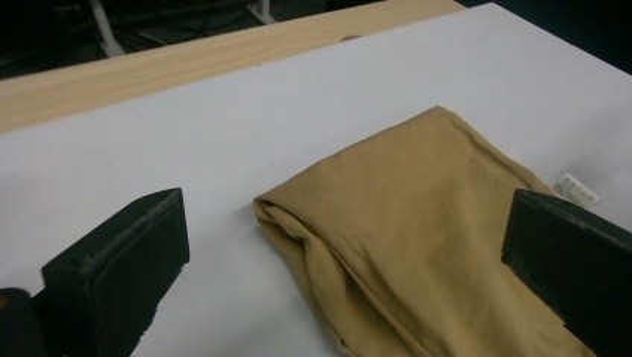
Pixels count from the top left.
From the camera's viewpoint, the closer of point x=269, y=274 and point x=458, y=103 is point x=269, y=274.
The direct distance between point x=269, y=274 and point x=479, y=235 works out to 12.6 cm.
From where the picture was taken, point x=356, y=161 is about 21.5 cm away.
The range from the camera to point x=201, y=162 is 22.3 cm.
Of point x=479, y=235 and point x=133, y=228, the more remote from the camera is point x=479, y=235.
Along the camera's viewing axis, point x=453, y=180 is 22.3 cm out.
